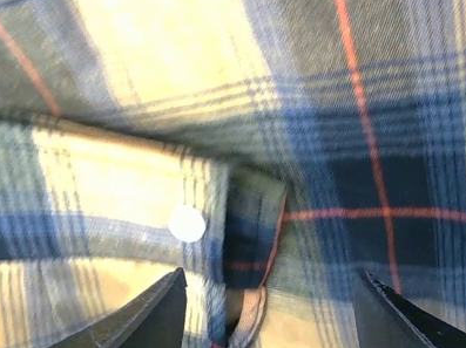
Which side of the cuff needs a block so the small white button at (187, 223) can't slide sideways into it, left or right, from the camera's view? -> right
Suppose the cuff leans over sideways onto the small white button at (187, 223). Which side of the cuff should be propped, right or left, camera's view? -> right
